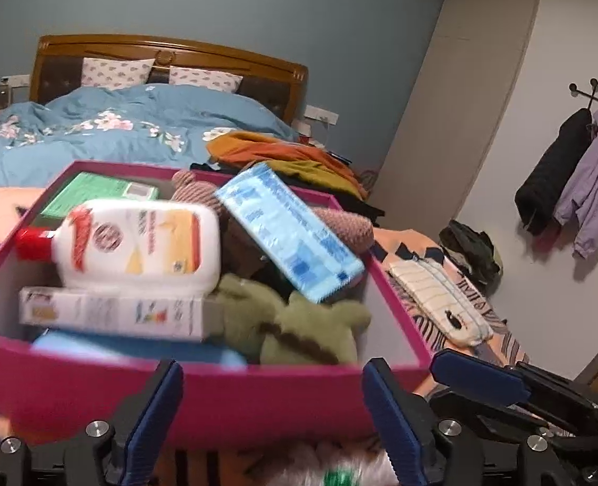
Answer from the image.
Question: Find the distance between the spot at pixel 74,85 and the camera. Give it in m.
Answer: About 1.442 m.

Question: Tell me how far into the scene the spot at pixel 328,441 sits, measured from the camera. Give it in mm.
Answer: About 195 mm.

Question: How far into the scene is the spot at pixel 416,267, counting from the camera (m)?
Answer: About 0.516 m.

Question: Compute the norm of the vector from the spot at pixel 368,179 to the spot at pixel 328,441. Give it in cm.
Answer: About 252.0 cm.

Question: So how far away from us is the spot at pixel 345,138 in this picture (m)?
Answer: About 2.326 m.

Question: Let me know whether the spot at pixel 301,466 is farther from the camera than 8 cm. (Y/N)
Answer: Y.

